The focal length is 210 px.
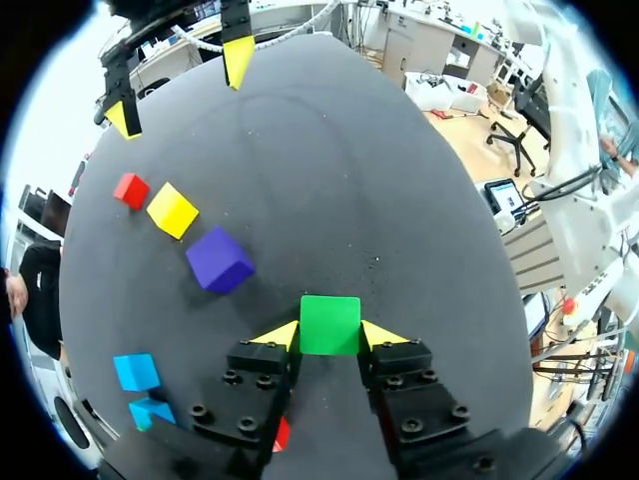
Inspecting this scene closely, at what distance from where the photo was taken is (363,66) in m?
0.24

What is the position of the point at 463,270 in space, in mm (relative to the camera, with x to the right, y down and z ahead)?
(105, 20, 139)

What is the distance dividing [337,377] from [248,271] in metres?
0.09

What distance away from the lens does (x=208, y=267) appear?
0.361 ft

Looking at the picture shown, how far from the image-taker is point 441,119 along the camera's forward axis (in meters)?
1.27

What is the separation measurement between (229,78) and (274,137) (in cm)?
9.0

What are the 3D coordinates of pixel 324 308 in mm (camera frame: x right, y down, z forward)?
(-2, 33, 106)

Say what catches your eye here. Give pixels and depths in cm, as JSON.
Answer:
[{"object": "green cube", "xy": [330, 323], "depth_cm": 10.3}]

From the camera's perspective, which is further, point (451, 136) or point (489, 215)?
point (451, 136)

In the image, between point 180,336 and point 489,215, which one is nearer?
point 180,336

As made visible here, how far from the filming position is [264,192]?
161 millimetres

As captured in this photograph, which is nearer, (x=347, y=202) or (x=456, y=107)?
(x=347, y=202)

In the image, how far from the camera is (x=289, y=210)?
155 mm

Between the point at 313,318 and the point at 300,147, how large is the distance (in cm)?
14.6

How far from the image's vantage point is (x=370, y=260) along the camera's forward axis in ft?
0.47

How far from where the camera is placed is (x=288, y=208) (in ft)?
0.51

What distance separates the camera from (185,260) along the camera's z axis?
14.3 centimetres

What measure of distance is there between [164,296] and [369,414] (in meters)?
0.18
